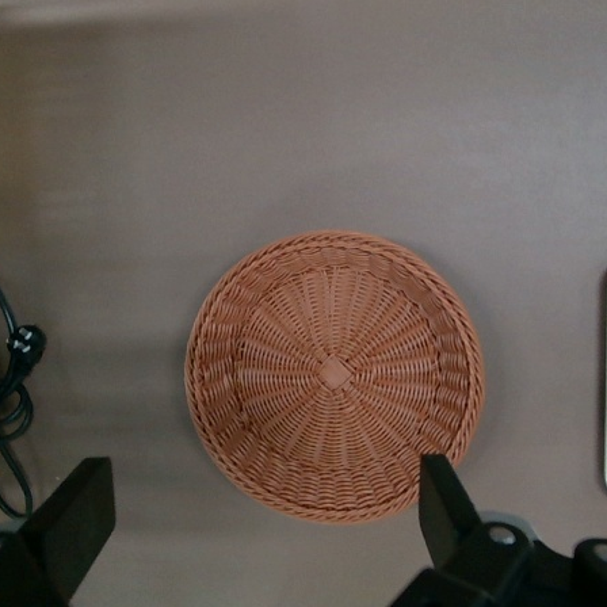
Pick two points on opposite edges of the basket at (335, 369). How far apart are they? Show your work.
True span ≈ 29.2 cm
Edge pixels: (224, 473), (441, 278)
Apparent span = √((441 - 224)² + (473 - 278)²) = 292 px
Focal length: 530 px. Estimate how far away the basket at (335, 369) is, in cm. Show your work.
Depth = focal length · true span / apparent span = 530 · 29.2 / 292 = 53.0 cm
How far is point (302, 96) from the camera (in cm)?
54.3
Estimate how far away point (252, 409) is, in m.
0.569
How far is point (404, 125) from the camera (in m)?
0.538
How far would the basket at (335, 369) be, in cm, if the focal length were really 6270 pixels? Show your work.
Depth = focal length · true span / apparent span = 6270 · 29.2 / 292 = 627.0 cm
